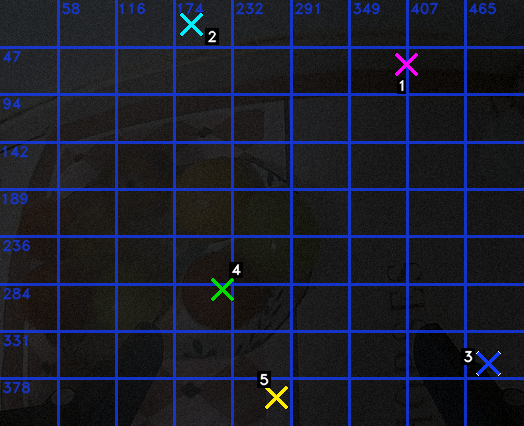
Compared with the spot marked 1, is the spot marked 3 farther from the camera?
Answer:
no
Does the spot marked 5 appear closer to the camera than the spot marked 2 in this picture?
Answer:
yes
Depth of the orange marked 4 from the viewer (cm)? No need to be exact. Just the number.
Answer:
20
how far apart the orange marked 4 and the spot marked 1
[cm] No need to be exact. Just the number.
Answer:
29
